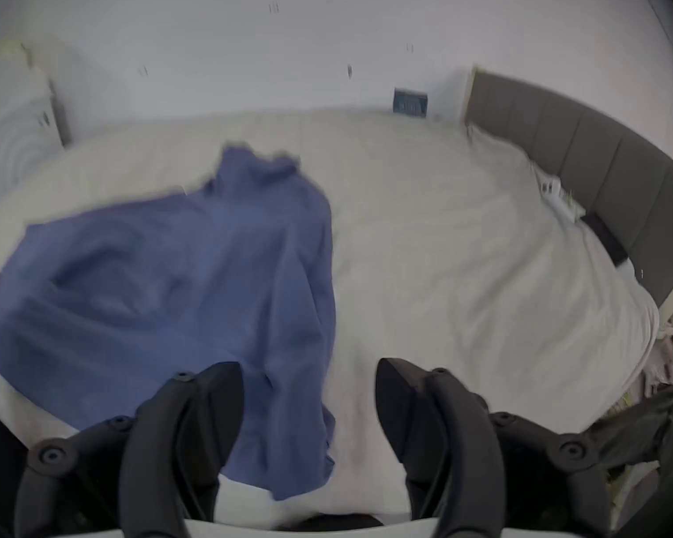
Query: Camera-to-point at (162,359) range in cm?
Result: 18.4
Query: Camera distance of the point at (212,64) in cm?
Result: 75.4
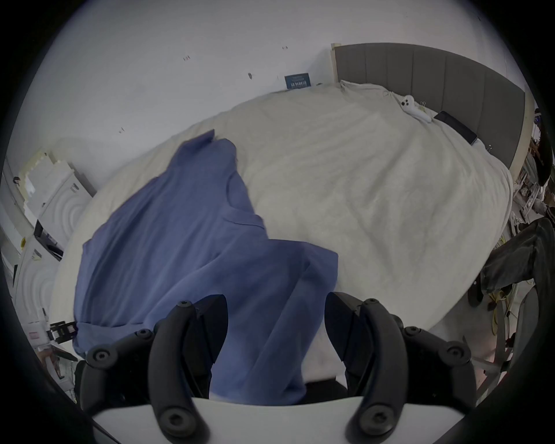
Query: Camera-to-point at (343,344) range in cm?
Result: 8.0
Query: Camera distance of the point at (401,220) in cm?
Result: 16.5
